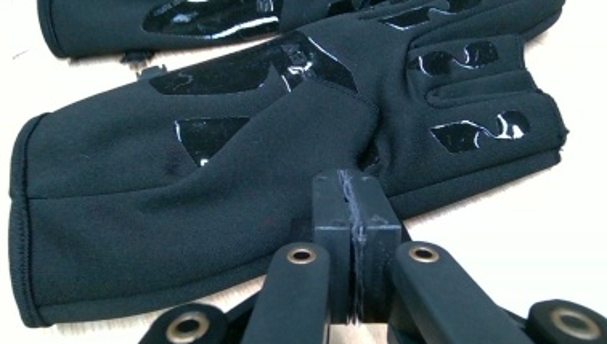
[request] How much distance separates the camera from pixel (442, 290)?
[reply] It's 0.06m away.
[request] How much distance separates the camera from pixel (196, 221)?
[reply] It's 0.12m away.
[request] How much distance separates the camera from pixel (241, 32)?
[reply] It's 0.19m away.
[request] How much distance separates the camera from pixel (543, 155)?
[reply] It's 0.15m away.
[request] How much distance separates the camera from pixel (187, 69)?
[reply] It's 0.16m away.
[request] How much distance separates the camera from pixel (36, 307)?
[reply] It's 0.10m away.
